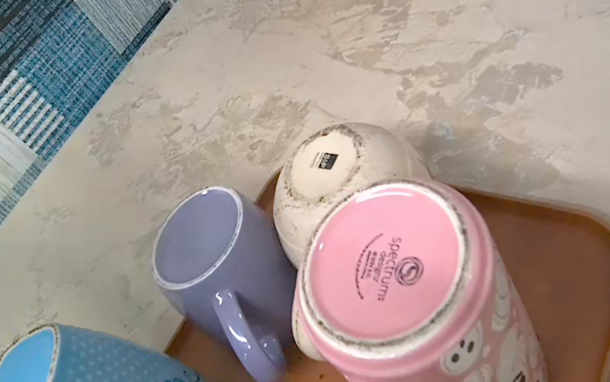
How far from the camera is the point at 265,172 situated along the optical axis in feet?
1.57

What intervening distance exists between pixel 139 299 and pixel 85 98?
479 millimetres

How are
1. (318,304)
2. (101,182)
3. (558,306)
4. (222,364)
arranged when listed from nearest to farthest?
(318,304) < (558,306) < (222,364) < (101,182)

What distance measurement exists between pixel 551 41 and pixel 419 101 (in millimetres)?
105

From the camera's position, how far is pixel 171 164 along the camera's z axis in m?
0.56

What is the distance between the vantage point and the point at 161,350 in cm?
42.3

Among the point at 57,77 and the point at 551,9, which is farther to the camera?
the point at 57,77

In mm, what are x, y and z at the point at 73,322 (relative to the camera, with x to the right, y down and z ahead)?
(-223, 116, 495)

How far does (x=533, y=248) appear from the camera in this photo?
0.32 meters

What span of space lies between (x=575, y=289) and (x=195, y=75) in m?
0.50

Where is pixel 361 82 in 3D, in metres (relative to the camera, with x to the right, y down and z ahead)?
(0.052, -0.097, 0.483)

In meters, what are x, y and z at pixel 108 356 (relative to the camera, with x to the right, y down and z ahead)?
(-0.098, 0.076, 0.260)

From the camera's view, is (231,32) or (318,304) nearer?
(318,304)

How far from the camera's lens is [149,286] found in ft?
1.55

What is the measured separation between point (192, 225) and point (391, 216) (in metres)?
0.16

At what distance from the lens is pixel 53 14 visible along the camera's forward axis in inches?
30.22

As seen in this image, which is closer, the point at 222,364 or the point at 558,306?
the point at 558,306

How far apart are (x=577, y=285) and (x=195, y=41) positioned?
570mm

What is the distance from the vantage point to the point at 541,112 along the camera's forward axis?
14.63 inches

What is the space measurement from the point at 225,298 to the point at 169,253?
5.3 centimetres

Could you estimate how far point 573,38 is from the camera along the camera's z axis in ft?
1.29

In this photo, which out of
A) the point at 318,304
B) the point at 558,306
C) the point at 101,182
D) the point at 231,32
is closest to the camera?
the point at 318,304

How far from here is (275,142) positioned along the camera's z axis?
0.50m
